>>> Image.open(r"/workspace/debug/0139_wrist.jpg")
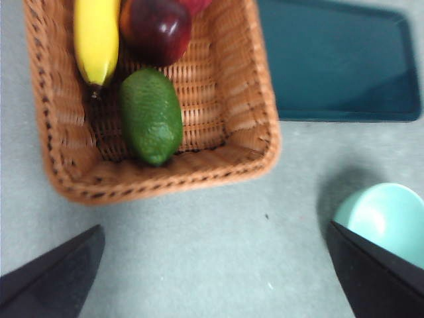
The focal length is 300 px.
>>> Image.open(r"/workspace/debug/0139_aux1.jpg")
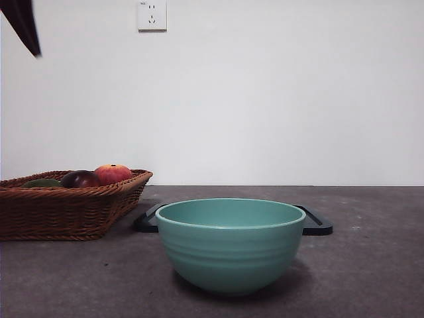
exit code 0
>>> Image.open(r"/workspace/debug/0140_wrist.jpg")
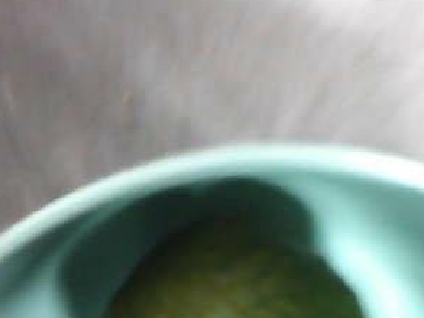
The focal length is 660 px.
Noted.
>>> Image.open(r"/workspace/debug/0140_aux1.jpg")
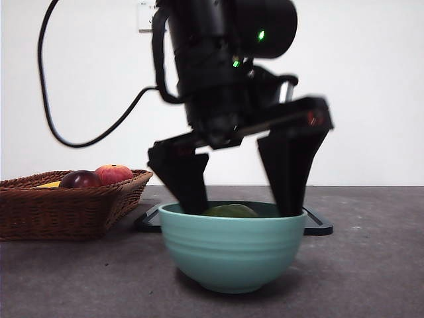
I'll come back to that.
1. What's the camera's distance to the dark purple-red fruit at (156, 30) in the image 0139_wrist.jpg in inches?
Roughly 10.0in
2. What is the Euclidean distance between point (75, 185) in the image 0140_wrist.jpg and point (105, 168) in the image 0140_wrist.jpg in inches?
Roughly 0.3in
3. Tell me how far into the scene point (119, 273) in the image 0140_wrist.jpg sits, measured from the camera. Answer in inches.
Roughly 5.6in
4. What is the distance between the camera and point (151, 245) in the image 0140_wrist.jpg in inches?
Roughly 5.5in
